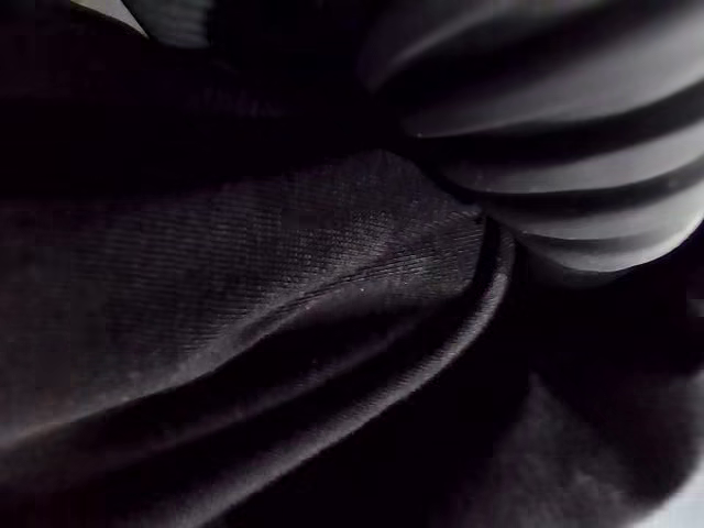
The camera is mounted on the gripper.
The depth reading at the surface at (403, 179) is six centimetres.
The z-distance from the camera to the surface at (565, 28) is four centimetres.
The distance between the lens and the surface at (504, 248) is eight centimetres.
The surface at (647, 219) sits five centimetres from the camera.
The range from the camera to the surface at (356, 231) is six centimetres.
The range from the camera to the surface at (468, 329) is seven centimetres.
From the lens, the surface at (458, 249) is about seven centimetres away.
